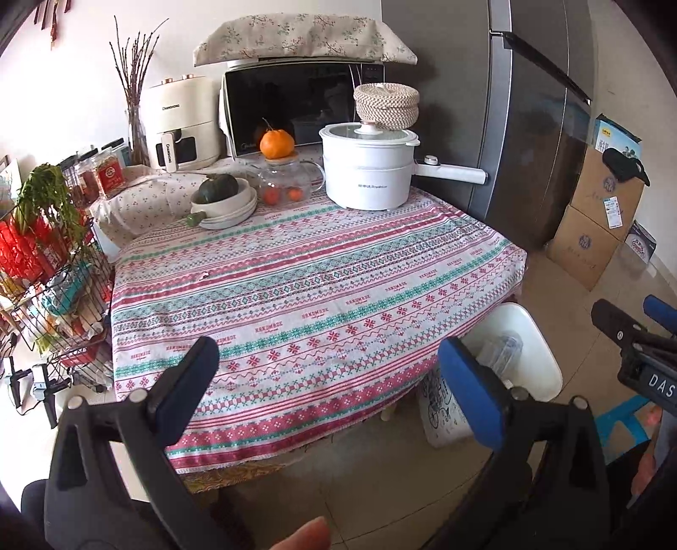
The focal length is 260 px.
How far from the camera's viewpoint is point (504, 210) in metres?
0.65

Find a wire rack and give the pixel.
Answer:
(51, 275)

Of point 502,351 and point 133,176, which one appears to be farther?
point 133,176

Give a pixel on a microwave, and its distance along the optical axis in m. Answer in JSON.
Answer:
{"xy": [296, 110], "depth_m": 0.597}

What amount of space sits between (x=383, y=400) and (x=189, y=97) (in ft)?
2.67

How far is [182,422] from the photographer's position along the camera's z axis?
0.07 metres

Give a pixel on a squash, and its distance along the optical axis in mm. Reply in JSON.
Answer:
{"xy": [217, 188], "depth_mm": 540}

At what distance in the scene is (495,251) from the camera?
1.544 ft

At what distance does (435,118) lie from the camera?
681 mm

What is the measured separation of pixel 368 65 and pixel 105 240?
0.92 metres

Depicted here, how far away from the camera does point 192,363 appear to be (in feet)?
0.28

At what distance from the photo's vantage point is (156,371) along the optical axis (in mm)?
283

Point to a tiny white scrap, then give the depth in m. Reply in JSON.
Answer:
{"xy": [204, 276], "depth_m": 0.444}

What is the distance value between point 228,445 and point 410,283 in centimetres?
36.2

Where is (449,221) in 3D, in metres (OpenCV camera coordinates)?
(0.287, -0.106, 0.560)

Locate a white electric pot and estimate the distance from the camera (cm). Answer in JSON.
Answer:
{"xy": [366, 169], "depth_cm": 51.8}

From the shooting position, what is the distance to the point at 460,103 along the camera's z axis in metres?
0.56

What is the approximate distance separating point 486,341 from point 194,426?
1.869 ft

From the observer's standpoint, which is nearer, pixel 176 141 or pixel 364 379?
pixel 364 379

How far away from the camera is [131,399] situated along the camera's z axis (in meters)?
0.06

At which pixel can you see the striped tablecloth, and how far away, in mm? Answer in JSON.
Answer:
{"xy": [322, 271], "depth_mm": 454}

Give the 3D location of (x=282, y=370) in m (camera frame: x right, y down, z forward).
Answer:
(-0.057, 0.132, 0.306)

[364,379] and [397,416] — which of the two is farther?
[397,416]
